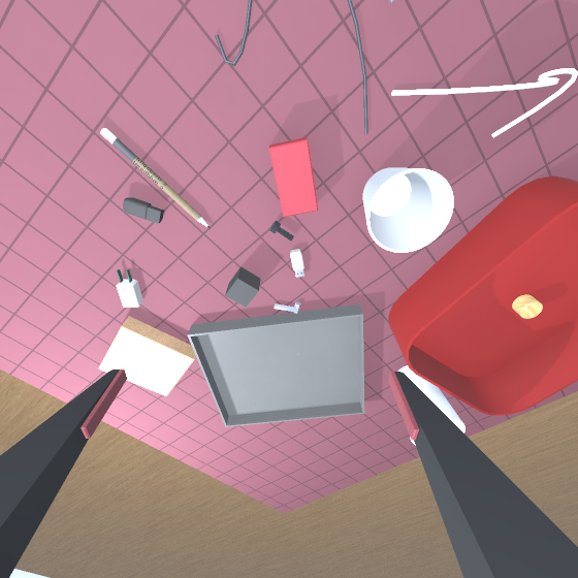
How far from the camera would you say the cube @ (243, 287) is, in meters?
0.398 m.

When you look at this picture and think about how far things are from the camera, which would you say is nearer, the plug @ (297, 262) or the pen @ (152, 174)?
The pen.

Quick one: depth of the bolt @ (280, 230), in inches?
15.0 in.

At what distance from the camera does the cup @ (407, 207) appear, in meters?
0.368 m.

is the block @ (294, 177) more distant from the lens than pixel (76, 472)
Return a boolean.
False

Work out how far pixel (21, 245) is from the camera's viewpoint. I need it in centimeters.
39.8 cm.

